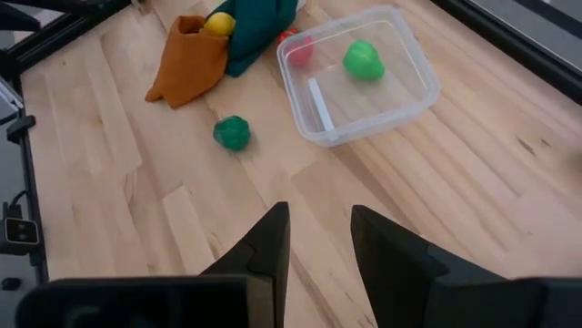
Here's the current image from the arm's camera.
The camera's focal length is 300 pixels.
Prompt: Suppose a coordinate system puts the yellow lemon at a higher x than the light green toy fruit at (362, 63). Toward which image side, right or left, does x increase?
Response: Left.

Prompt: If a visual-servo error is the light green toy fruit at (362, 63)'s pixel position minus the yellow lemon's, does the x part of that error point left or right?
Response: Right.

